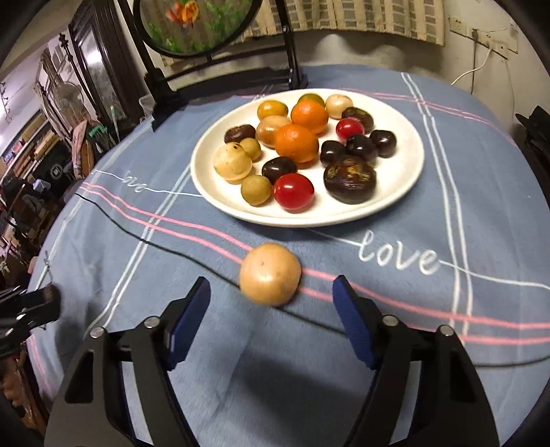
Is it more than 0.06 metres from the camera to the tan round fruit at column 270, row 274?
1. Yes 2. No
1.
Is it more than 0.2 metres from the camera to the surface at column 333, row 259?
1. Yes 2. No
2.
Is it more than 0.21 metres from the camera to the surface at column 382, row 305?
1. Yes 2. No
2.
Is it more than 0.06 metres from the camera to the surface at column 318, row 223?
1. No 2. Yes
2.
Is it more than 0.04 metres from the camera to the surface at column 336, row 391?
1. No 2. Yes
2.
